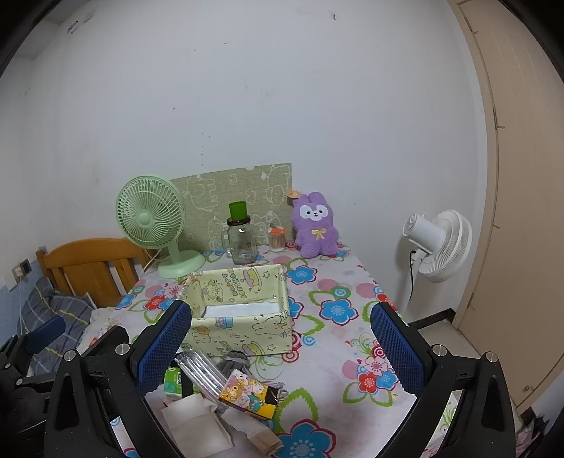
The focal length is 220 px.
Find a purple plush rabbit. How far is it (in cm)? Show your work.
Position in the image: (312, 214)
Endpoints: (296, 229), (332, 221)
Apparent size = √((332 − 296)² + (229 − 221)²) = 37 px
Real size ≈ 11.7 cm
Depth = focal length × real size ÷ apparent size = 220 × 11.7 ÷ 37 = 69.6 cm
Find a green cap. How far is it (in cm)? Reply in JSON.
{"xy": [238, 209], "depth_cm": 60.9}
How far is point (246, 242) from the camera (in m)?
0.64
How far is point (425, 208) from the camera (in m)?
0.79
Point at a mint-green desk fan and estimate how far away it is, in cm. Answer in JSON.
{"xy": [149, 205], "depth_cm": 48.4}
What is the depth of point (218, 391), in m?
0.24
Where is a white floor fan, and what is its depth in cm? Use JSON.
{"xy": [443, 239], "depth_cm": 61.7}
